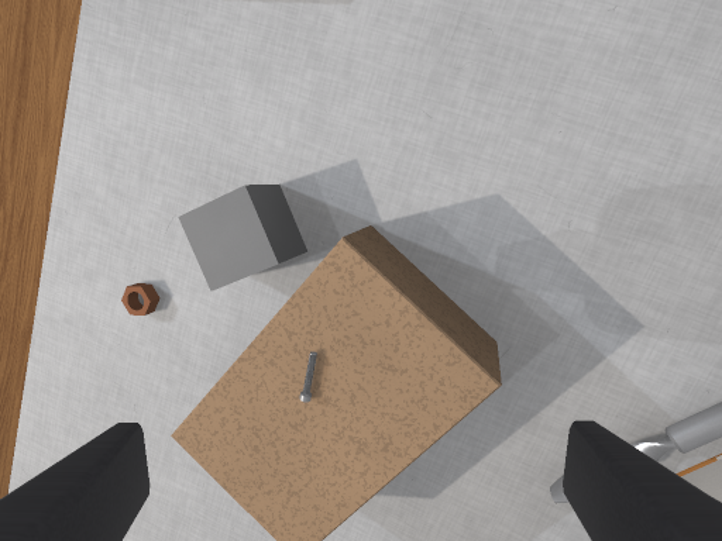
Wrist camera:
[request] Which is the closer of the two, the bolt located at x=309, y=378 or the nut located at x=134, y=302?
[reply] bolt
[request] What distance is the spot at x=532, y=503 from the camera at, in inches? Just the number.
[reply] 9.0
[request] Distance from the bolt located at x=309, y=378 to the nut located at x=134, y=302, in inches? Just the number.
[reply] 5.1
